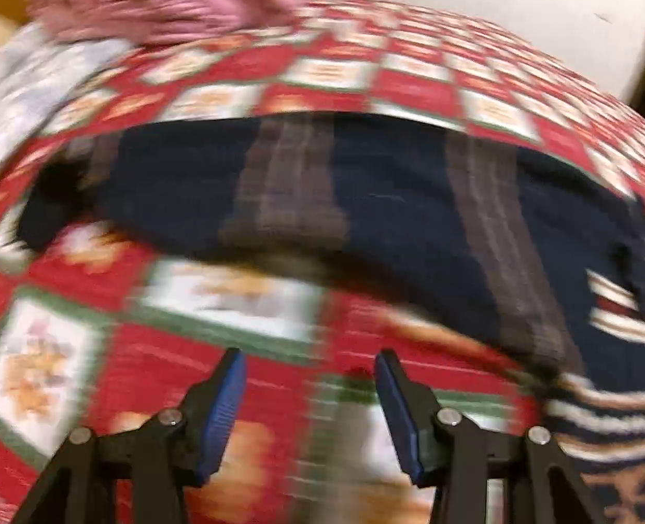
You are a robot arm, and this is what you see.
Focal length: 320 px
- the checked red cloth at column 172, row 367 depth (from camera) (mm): 113
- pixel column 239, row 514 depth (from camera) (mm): 83
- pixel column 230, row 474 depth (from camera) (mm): 92
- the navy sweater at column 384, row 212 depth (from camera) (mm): 161
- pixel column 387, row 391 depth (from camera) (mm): 93
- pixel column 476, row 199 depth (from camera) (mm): 181
